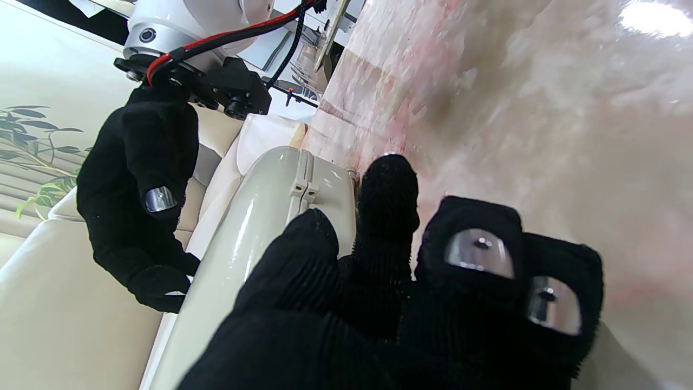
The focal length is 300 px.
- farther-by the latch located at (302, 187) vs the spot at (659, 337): 13.0 cm
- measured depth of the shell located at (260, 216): 19.1 cm
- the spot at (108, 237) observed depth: 18.2 cm
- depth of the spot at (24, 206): 51.8 cm
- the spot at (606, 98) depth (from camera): 10.9 cm
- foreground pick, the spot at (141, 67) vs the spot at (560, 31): The spot at (560, 31)
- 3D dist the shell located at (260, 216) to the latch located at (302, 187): 3.5 cm
